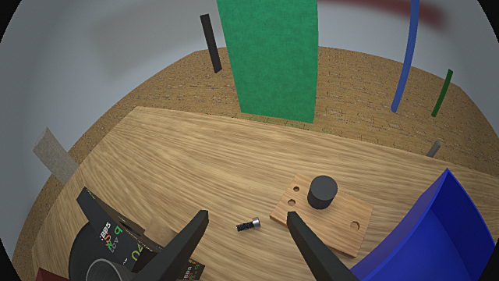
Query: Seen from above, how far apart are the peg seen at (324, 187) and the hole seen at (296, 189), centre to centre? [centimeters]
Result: 3
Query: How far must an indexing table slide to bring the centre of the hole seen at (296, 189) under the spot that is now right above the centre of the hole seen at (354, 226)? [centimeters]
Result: 10
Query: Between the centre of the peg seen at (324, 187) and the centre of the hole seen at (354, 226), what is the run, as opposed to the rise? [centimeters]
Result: 6
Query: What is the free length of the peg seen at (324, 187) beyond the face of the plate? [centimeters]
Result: 3
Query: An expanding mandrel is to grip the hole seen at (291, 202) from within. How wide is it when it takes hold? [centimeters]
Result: 1
